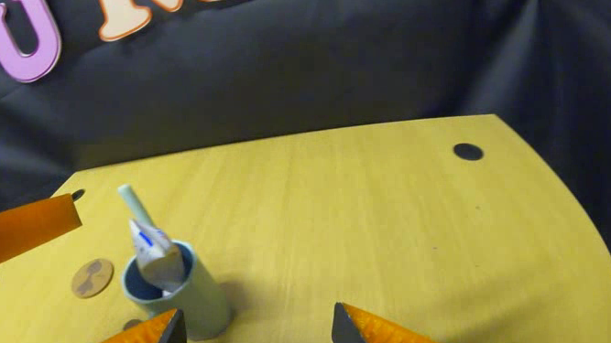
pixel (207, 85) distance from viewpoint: 53 cm
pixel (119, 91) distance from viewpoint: 52 cm
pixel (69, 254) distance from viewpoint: 38 cm
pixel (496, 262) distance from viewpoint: 27 cm
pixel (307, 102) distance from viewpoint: 56 cm
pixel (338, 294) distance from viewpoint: 28 cm
